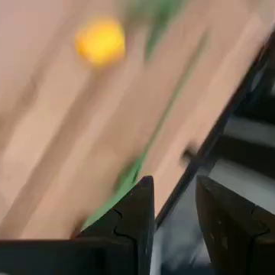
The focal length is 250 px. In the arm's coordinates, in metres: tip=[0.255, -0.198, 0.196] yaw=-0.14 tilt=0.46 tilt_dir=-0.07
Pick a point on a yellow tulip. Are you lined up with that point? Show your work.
Yellow tulip: pixel (101, 41)
Spot straight below the gripper: (81, 108)
Gap right in the picture ≈ 0.020 m
Gap up in the picture ≈ 0.069 m
Picture right, in the arm's axes = (cos(yaw), sin(yaw)) = (cos(-0.14), sin(-0.14)) = (0.990, -0.140)
Picture up, in the arm's axes = (-sin(yaw), cos(yaw)) = (0.140, 0.990)
Move = gap right × picture right + gap up × picture up = 0.020 × (0.990, -0.140) + 0.069 × (0.140, 0.990) = (0.029, 0.066) m
New position = tip + move = (0.255, -0.198) + (0.029, 0.066) = (0.284, -0.132) m
Distance to move = √(0.029² + 0.066²) = 0.072 m
Lined up (within 0.02 m)? 0.072 ≥ 0.02, so no
